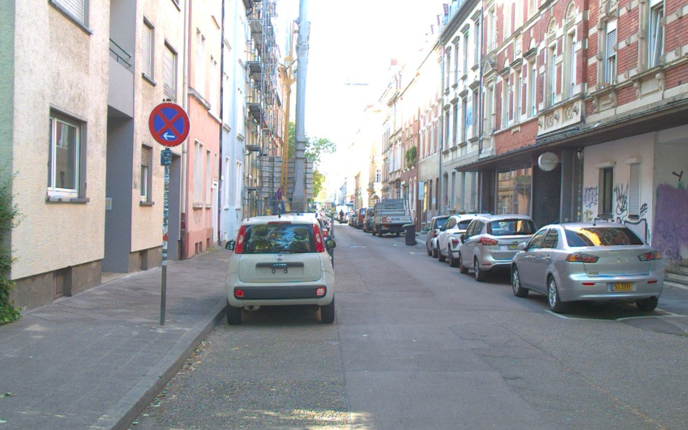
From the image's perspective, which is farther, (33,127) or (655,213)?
(655,213)

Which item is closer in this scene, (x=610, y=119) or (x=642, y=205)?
(x=642, y=205)

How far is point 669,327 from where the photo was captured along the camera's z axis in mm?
11970

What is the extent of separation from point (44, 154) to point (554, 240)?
29.4 ft

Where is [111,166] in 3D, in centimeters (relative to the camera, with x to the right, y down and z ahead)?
(-503, -101, 1688)

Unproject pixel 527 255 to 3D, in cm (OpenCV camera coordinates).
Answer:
(369, 78, 1589)

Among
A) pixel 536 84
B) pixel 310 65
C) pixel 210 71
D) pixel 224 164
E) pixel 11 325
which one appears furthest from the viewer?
pixel 310 65

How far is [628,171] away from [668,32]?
3629 millimetres

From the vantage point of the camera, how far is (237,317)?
1142 centimetres

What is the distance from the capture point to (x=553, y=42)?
1077 inches

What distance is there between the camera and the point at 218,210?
31630mm

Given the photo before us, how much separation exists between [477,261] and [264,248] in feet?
32.8

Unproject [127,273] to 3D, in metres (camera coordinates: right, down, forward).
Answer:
(-4.67, 1.21, 16.83)

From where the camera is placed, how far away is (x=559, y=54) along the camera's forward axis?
2630 cm

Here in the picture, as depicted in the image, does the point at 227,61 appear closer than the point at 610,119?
No

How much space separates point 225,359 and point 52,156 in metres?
5.05

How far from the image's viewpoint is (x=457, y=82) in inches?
1796

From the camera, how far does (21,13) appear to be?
33.5 ft

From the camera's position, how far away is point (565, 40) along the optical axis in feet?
84.4

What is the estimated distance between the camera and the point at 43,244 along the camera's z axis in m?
11.1

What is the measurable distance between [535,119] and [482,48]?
10323 millimetres

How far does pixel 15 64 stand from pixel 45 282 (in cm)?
313

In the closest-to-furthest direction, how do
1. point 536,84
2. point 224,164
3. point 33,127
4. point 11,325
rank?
point 11,325
point 33,127
point 536,84
point 224,164
